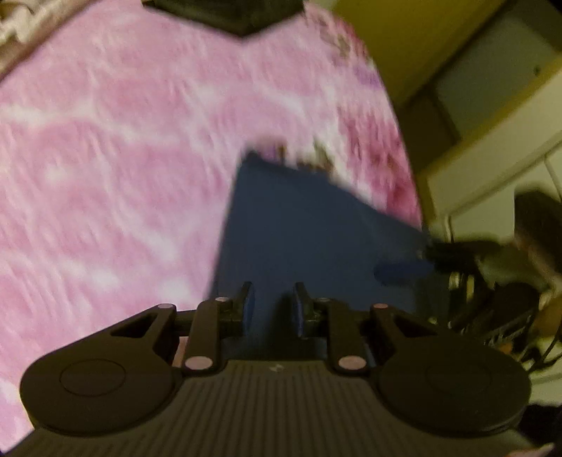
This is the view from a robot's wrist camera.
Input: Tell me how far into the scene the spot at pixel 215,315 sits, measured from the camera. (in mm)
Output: 89 mm
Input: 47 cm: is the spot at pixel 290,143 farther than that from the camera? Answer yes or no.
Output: no
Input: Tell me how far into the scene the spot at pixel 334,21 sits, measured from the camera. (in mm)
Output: 561 mm
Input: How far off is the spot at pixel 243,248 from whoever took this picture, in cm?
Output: 22.6 cm
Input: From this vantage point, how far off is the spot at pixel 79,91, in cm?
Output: 22.7 cm
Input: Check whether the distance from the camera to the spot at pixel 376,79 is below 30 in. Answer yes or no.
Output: yes
